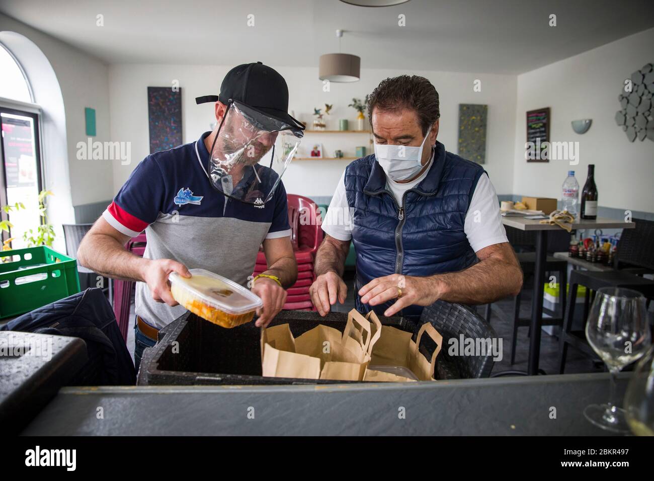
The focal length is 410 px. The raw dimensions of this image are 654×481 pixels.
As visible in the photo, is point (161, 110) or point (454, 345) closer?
point (454, 345)

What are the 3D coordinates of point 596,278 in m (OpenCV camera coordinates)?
(1.75, 0.25, 2.69)

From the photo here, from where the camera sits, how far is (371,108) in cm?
156

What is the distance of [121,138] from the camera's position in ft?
20.8

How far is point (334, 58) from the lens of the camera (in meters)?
4.37

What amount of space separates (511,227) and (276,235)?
266 centimetres

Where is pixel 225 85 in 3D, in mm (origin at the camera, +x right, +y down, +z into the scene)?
(-318, -484, 1293)

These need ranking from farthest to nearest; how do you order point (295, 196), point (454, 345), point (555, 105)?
point (555, 105) → point (295, 196) → point (454, 345)

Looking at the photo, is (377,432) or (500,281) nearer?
(377,432)

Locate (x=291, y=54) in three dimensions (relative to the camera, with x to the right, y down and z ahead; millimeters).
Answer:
(-486, -2547, 5668)

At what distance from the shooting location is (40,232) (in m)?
4.51

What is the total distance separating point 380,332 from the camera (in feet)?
3.13

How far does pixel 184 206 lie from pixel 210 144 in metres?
0.25

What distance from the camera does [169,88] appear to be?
6277 millimetres

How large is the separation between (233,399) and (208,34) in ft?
16.2

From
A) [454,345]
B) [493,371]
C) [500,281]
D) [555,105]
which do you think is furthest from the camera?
[555,105]

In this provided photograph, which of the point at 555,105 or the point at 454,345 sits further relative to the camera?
the point at 555,105

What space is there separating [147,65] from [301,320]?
21.1 feet

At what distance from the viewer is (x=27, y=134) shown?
470 cm

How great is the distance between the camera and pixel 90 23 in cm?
430

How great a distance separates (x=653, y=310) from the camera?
3812mm

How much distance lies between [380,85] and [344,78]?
346 cm

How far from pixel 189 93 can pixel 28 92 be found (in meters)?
2.14
